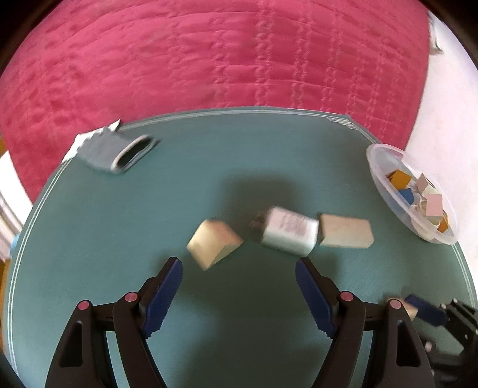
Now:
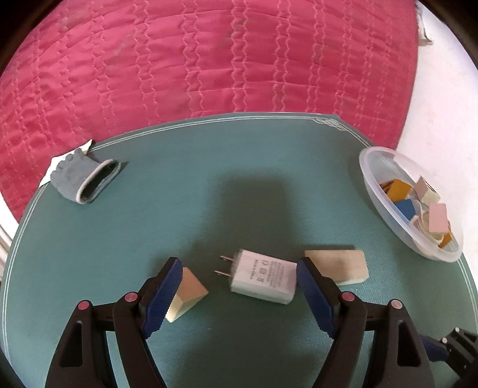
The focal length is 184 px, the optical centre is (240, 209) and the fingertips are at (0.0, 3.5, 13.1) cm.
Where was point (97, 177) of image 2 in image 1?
[133, 149]
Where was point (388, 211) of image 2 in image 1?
[391, 196]
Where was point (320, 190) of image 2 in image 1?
[332, 176]
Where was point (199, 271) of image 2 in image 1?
[234, 225]
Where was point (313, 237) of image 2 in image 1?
[325, 211]
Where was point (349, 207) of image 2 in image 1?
[357, 191]
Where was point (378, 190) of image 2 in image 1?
[383, 178]
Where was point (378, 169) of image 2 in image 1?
[384, 162]
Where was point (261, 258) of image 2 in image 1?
[289, 213]
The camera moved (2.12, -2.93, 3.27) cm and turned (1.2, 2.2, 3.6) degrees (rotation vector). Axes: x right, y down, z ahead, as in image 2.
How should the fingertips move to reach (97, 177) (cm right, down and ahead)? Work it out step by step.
Same point in image 1: (133, 149)
Lens distortion: too large to triangulate
Depth by eye ≈ 20.1 cm
Right of the camera ≈ -20.2 cm
Down from the camera ≈ -4.7 cm
From the fingertips = (right, down, depth) − fingertips = (-20.2, -4.7, 20.1) − (0.0, 3.5, 13.1) = (-20.2, -8.2, 7.0) cm
Between the fingers? no
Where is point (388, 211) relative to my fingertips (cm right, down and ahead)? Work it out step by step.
Same point in image 1: (391, 196)
Lens distortion: too large to triangulate
Depth by eye ≈ 14.6 cm
Right of the camera ≈ 15.4 cm
Down from the camera ≈ 0.2 cm
From the fingertips = (right, down, depth) − fingertips = (15.4, 0.2, 14.6) − (0.0, 3.5, 13.1) = (15.4, -3.3, 1.5) cm
Between the fingers? no
